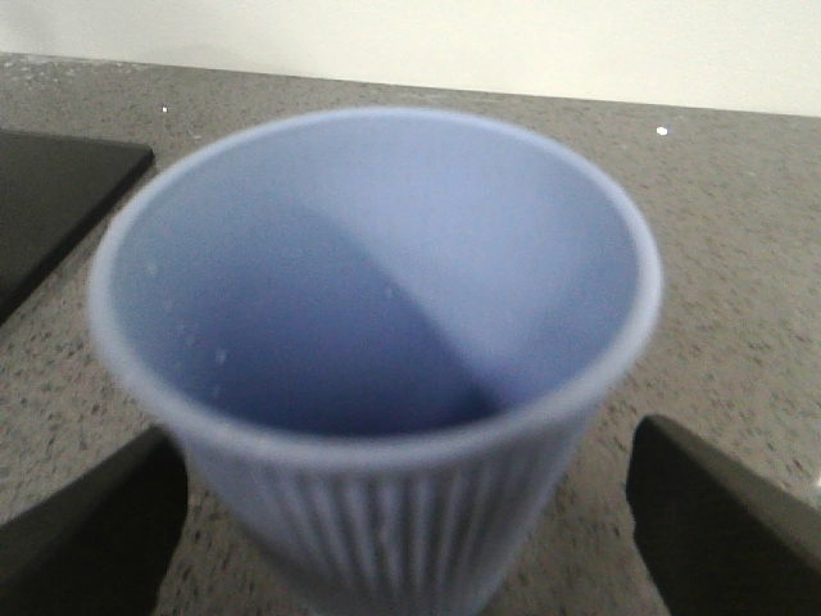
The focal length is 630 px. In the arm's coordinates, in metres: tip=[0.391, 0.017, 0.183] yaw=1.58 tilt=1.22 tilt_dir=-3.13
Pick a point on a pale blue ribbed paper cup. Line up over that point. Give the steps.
Pale blue ribbed paper cup: pixel (379, 322)
Where the gripper would land: (426, 605)
Error right in the picture ≈ -0.009 m
Error up in the picture ≈ 0.040 m
Picture right, in the arm's axes = (cos(yaw), sin(yaw)) = (cos(1.58), sin(1.58)) = (-0.009, 1.000)
Picture up, in the arm's axes = (-sin(yaw), cos(yaw)) = (-1.000, -0.009)
Move = error right · picture right + error up · picture up = -0.009 · (-0.009, 1.000) + 0.040 · (-1.000, -0.009) = (-0.040, -0.009) m
New position = tip + move = (0.391, 0.017) + (-0.040, -0.009) = (0.351, 0.008) m
Distance to move = √((-0.040)² + (-0.009)²) = 0.041 m
Lined up before moving (within 0.02 m)? 0.041 ≥ 0.02, so no
